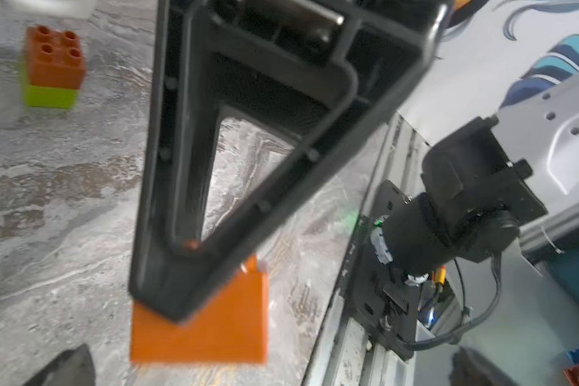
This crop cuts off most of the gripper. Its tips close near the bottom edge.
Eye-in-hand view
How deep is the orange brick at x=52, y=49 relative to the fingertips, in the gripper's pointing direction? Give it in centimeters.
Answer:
18.3 cm
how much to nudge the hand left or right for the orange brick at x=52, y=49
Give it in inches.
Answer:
5.5 in to the left
